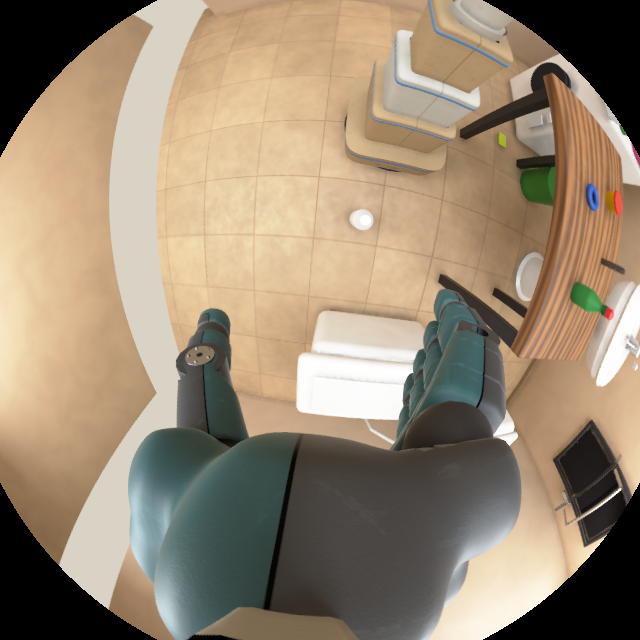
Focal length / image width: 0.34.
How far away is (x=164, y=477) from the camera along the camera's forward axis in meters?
0.030

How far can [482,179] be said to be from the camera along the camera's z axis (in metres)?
0.864

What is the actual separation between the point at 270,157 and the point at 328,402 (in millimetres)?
1359

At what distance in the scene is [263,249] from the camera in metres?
1.222

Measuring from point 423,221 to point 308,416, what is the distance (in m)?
1.657

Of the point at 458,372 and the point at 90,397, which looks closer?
the point at 458,372

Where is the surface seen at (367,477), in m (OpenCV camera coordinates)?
(0.007, 0.022, 0.025)

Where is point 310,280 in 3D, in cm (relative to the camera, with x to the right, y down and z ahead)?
(-5.7, -23.9, 129.1)

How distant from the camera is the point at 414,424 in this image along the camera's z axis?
50mm

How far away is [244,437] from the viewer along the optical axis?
0.261ft

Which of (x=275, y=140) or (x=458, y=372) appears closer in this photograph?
(x=458, y=372)

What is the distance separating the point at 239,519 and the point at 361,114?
1.194 meters

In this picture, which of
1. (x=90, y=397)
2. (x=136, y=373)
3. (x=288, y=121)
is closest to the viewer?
(x=288, y=121)

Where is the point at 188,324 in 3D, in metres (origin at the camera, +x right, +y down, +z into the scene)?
(-1.065, 0.036, 1.530)

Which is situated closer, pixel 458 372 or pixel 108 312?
pixel 458 372

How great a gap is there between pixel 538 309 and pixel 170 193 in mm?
1991

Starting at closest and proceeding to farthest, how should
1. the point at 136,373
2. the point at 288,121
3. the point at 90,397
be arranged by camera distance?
the point at 288,121 < the point at 90,397 < the point at 136,373

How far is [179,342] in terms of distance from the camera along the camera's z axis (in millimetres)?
1631

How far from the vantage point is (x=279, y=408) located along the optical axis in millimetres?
1722

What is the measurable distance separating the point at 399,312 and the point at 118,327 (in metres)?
2.509

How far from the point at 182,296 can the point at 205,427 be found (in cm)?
169.3

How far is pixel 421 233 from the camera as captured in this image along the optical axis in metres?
1.093

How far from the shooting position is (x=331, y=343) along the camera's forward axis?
3.324 ft
